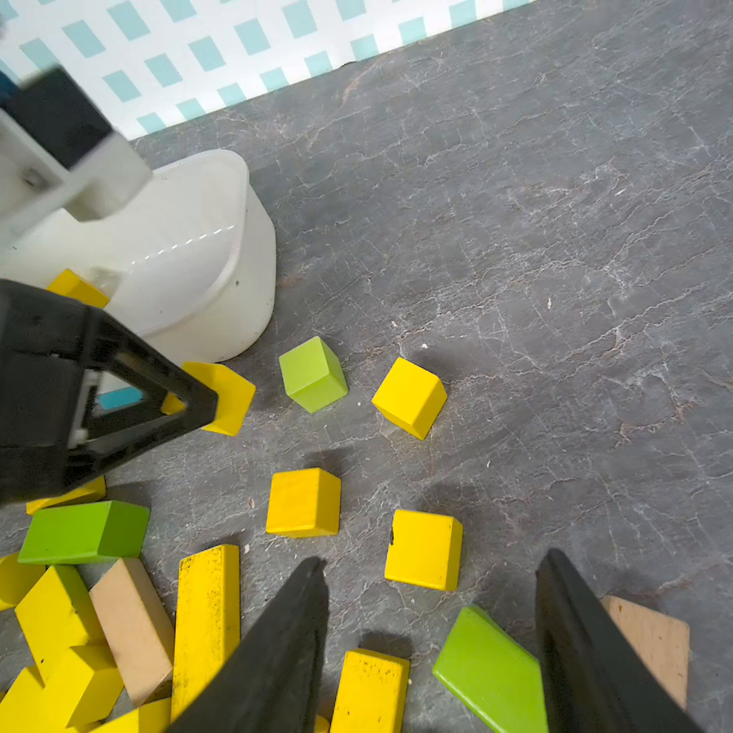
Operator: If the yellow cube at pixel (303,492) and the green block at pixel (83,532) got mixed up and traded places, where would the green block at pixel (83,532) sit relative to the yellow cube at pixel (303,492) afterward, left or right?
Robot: Right
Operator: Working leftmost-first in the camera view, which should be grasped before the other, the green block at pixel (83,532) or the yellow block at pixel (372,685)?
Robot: The green block
